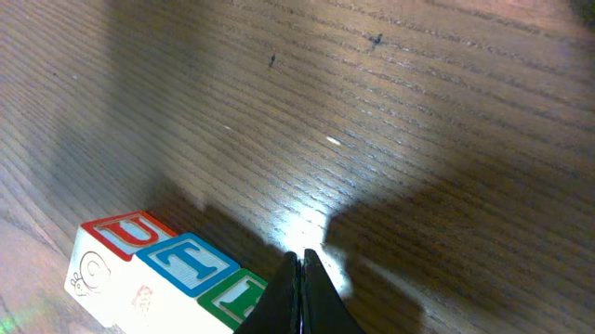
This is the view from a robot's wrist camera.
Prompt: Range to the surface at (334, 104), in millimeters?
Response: 104 mm.

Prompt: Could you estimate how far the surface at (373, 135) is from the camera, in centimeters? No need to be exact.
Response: 10 cm.

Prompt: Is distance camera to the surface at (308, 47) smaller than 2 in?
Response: No.

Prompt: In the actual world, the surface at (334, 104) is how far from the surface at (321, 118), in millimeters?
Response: 7 mm.

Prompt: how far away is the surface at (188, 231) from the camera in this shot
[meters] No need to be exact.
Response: 0.13 m.

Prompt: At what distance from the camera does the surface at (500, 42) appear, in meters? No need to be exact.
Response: 0.08 m.

